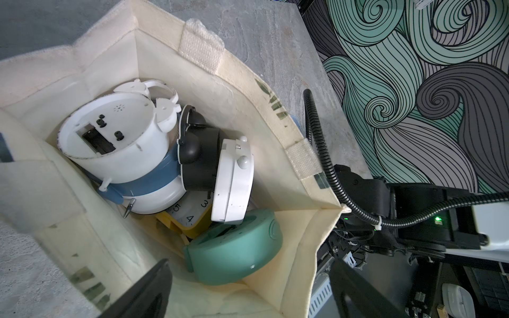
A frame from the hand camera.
Is the fingertip distance to the bag @ (303, 247) shorter than 20 cm?
Options: Yes | No
Answer: Yes
